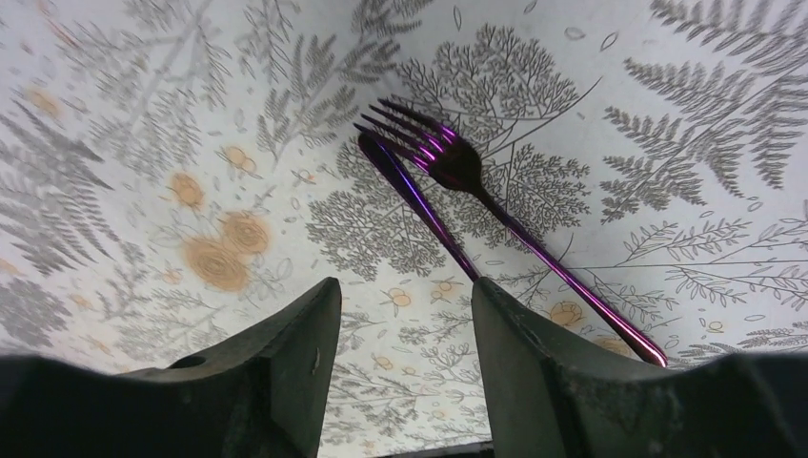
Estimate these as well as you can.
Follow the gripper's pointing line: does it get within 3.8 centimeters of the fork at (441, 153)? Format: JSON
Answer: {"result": true}
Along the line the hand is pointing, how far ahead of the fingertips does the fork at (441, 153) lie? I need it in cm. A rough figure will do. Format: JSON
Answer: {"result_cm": 6}
